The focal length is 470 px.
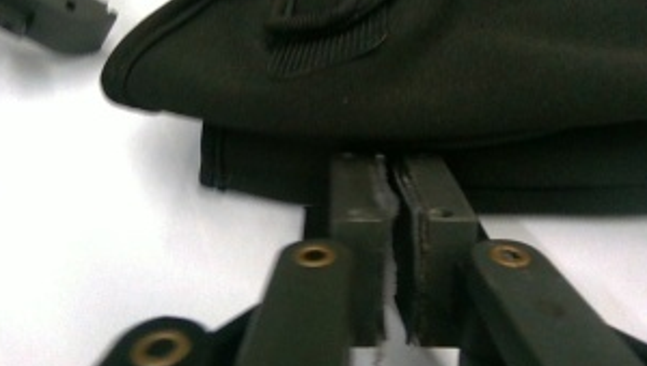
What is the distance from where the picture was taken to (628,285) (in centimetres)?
9.1

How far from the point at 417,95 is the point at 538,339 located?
49 millimetres

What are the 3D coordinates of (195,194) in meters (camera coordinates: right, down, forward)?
(-0.030, 0.003, 0.112)

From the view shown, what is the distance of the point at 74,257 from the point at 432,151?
94 mm

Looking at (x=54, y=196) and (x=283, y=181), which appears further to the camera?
(x=54, y=196)

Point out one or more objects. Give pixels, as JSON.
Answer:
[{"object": "black gloves", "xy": [488, 35]}]

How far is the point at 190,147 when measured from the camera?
0.127 m

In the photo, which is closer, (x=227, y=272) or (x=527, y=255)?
(x=527, y=255)

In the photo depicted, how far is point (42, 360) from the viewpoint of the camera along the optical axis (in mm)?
113

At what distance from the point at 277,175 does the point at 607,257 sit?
0.071 metres

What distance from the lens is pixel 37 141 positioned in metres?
0.140

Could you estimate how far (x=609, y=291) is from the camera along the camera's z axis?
0.297ft

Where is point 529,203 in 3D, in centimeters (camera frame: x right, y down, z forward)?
(4.4, 0.4, 9.9)

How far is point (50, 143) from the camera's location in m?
0.139

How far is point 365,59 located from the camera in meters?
0.090

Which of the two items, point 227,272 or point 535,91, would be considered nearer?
point 535,91

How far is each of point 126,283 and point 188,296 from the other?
0.055 ft

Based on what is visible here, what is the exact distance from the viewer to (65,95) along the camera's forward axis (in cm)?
14.6
